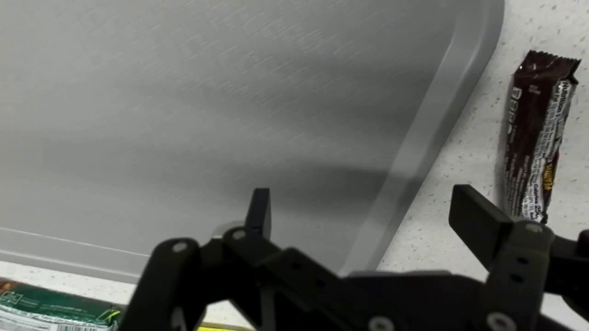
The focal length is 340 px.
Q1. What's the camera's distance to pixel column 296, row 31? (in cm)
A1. Approx. 21 centimetres.

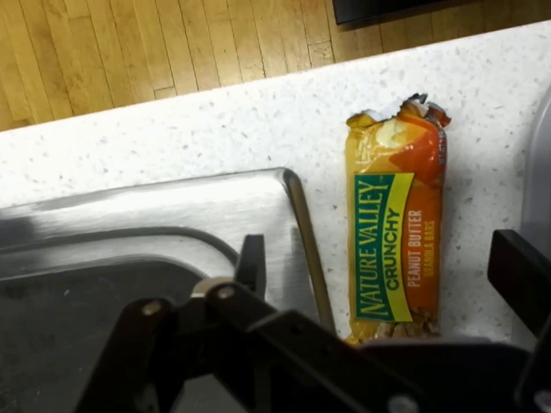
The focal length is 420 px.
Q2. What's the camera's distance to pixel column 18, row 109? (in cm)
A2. Approx. 116 centimetres.

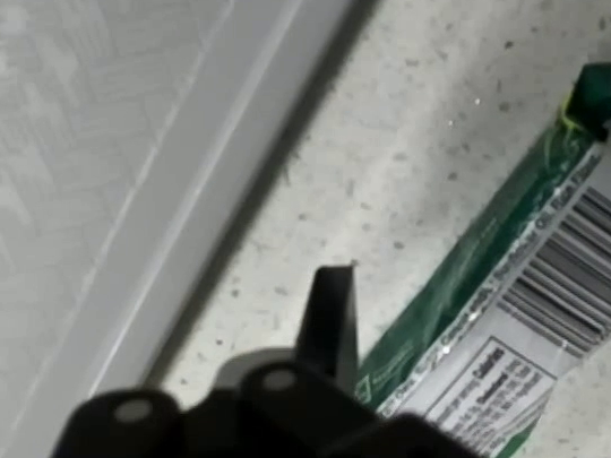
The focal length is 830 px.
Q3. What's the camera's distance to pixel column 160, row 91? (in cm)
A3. Approx. 18 centimetres.

